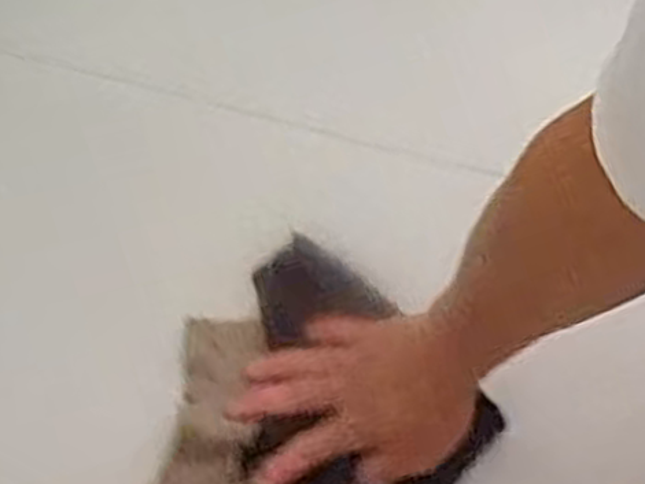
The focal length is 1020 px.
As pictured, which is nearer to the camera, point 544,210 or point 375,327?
point 544,210

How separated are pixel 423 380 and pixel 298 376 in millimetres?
78

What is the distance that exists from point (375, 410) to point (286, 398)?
0.055m

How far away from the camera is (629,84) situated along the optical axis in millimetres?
290

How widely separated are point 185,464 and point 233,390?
0.050 m

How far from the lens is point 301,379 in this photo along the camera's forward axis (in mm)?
611

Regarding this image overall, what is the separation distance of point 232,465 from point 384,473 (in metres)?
0.090

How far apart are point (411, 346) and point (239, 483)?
12.6 cm

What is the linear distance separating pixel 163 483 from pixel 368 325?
0.150 m

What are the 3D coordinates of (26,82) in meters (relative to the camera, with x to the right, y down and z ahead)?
(-0.210, -0.114, 0.755)

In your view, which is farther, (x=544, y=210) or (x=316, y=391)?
(x=316, y=391)

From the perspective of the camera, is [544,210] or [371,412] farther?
[371,412]

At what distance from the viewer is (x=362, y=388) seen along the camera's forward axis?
1.960ft

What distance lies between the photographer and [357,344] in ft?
2.002

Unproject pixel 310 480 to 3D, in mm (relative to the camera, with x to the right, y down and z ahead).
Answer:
(-6, 138, 593)

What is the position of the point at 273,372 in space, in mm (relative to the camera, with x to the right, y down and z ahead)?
(-29, 78, 618)

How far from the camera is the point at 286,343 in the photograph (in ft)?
2.062

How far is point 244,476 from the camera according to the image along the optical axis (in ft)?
1.967

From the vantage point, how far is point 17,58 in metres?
0.754

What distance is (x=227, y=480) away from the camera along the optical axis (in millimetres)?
601

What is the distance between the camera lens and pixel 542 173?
1.291ft
